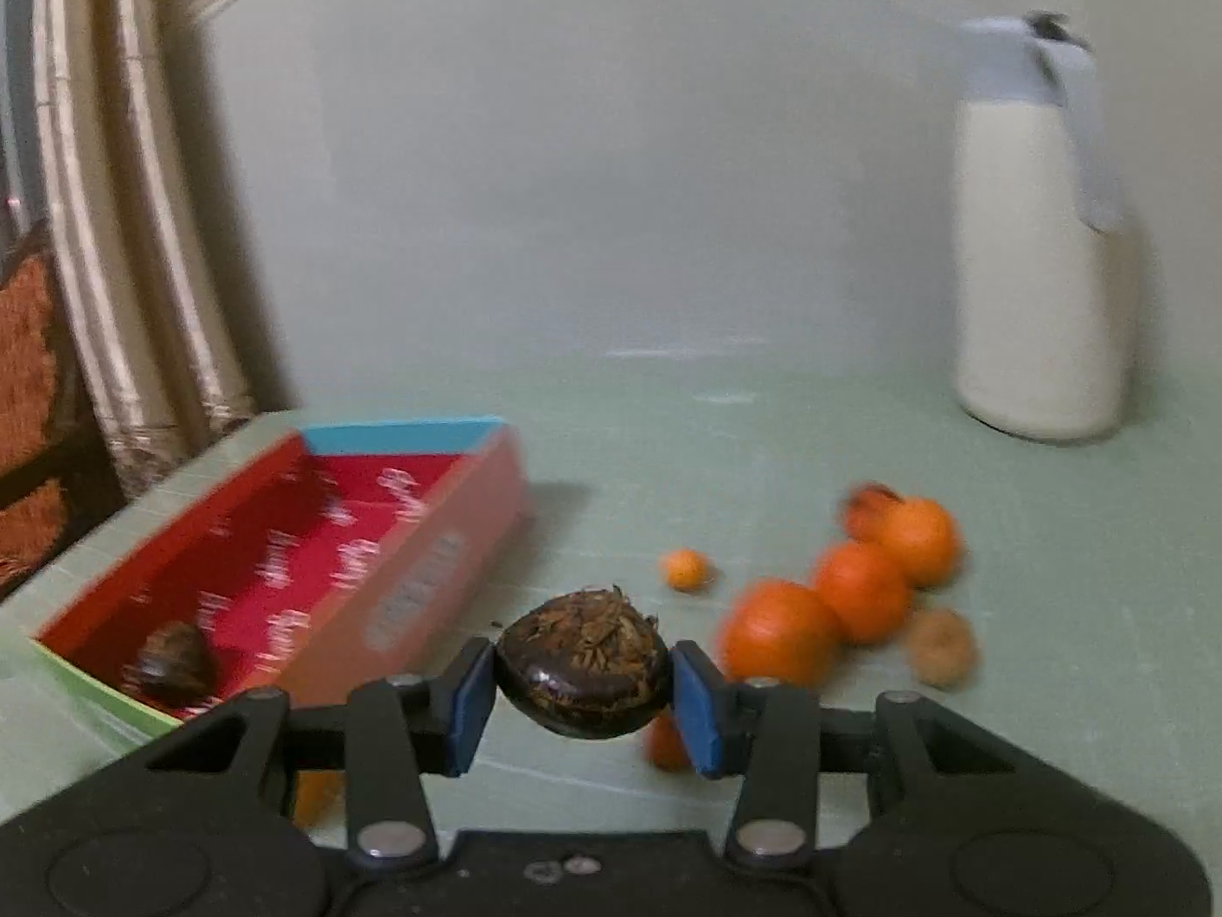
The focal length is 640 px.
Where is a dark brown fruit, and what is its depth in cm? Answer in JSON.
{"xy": [587, 665], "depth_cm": 12.2}
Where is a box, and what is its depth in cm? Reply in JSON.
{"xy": [323, 564], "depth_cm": 36.1}
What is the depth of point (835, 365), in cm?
49.4
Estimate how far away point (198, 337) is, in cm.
66.1
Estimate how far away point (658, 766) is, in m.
0.204
